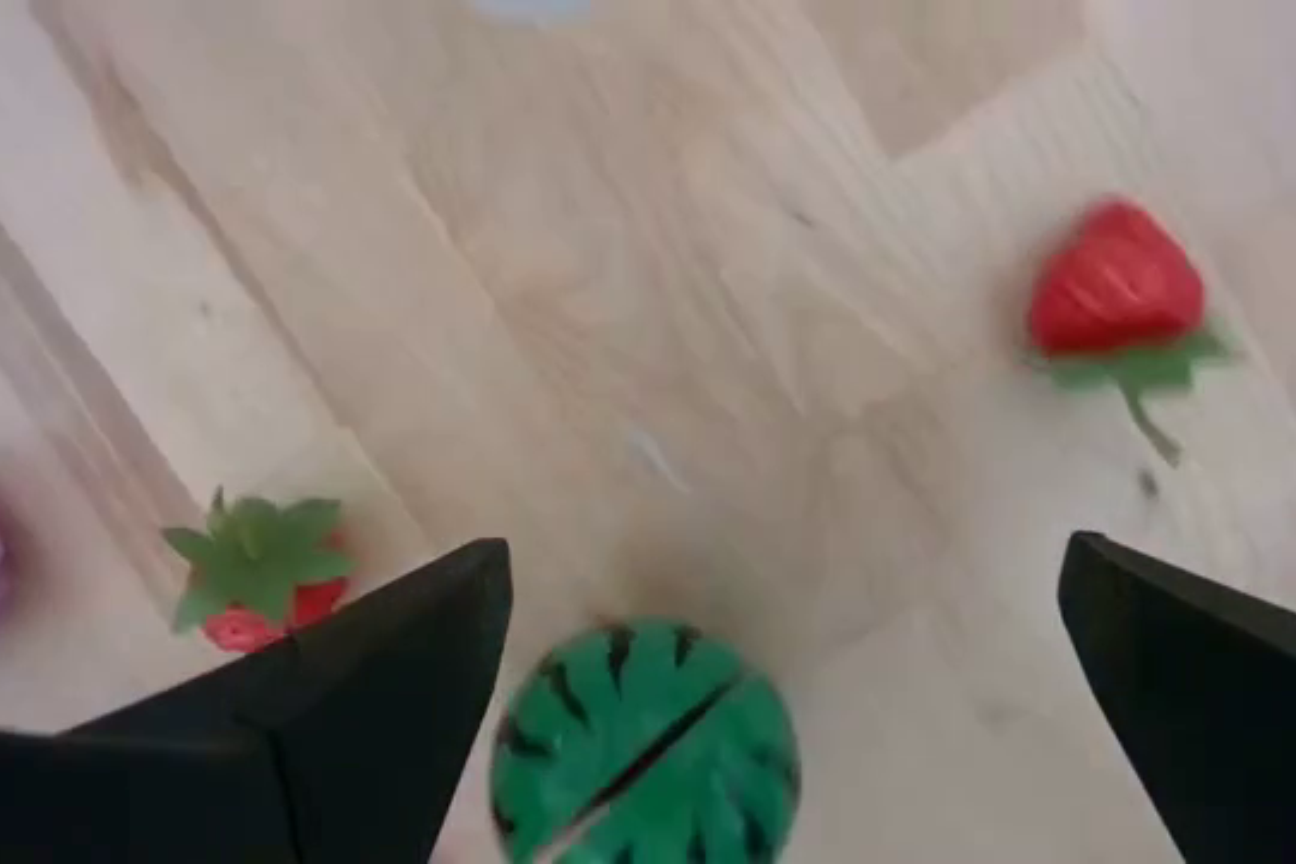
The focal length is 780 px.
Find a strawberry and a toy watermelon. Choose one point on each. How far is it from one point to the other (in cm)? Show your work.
Strawberry: pixel (1119, 289), depth: about 14.8 cm
Toy watermelon: pixel (644, 757), depth: about 13.4 cm
Offset in the image plane: about 12.3 cm
Depth offset = 14.8 - 13.4 = 1.4 cm
Total distance = sqrt(offset in the image plane^2 + depth offset^2) = sqrt(12.3^2 + 1.4^2) = 12.4 cm
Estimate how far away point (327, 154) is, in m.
0.178
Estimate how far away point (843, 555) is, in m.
0.183
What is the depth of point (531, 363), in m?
0.182
